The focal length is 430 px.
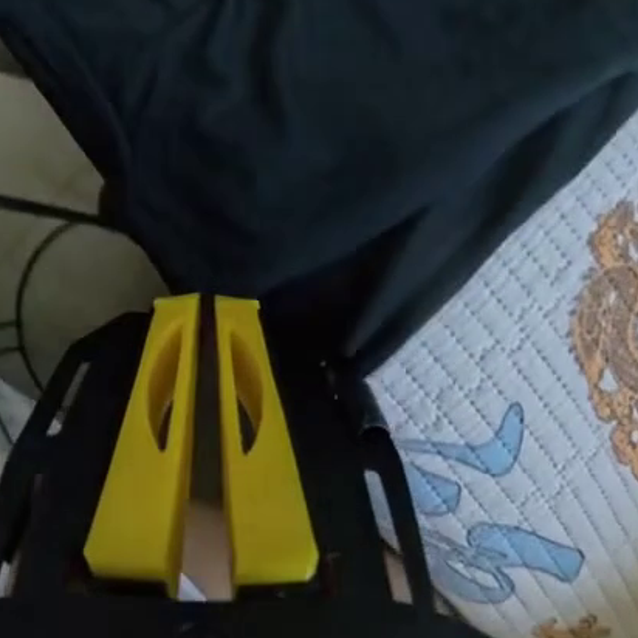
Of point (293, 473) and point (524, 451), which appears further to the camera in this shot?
point (524, 451)

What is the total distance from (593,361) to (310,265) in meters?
0.142

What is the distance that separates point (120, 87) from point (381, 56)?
12.9 centimetres

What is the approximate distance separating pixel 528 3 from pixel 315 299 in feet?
0.601

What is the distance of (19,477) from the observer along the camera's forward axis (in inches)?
2.42

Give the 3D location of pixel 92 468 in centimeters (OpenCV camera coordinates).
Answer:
(-3.8, 2.7, 6.6)

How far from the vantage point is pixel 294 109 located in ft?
0.591

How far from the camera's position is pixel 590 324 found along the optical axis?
0.190m

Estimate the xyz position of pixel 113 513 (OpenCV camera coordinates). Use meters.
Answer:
(-0.031, 0.031, 0.060)

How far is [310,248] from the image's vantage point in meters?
0.186

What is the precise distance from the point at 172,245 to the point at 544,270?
0.573ft

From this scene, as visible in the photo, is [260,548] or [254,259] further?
[254,259]

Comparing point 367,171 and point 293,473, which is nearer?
point 293,473

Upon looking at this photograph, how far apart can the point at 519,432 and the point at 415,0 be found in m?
0.203

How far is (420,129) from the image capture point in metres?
0.177

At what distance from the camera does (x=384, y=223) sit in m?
0.181

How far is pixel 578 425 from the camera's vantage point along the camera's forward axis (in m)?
0.189

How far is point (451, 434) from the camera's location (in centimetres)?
19.4

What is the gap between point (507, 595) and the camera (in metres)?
0.195

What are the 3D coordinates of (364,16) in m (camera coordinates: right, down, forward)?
(0.028, -0.138, 0.176)

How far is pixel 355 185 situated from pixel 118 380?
0.434 ft
